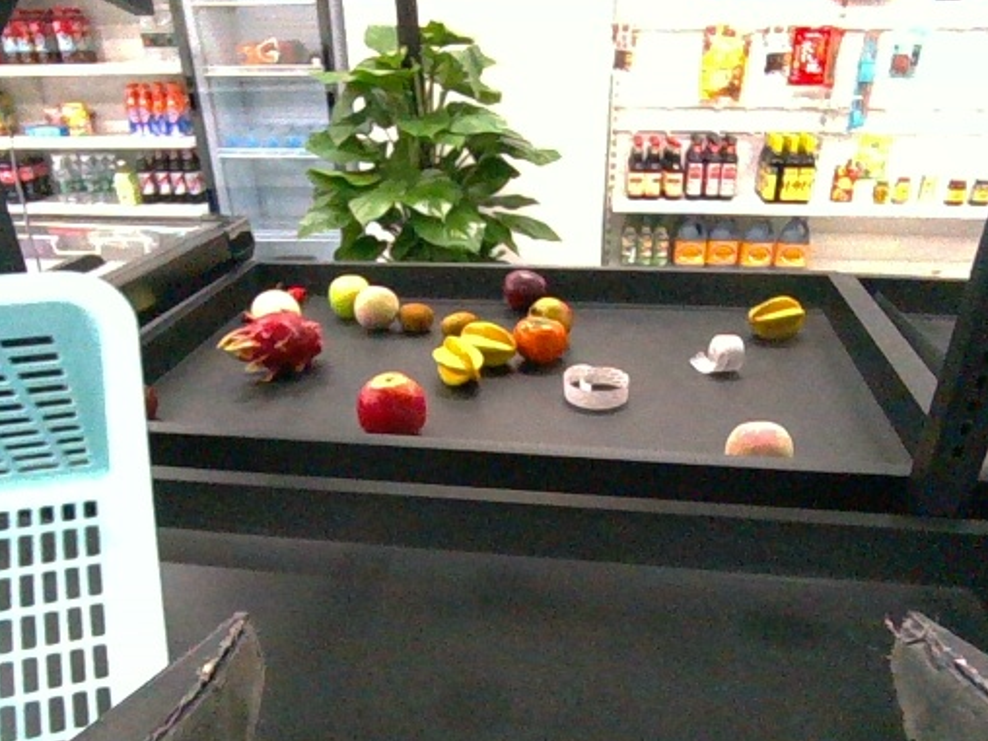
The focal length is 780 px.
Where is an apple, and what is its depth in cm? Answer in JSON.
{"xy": [393, 401], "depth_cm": 103.8}
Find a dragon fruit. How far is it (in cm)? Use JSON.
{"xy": [273, 343], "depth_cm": 120.8}
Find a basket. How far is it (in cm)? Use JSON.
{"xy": [10, 549], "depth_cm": 46.1}
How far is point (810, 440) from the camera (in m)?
1.03
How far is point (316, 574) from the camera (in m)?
0.80
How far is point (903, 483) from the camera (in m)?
0.82
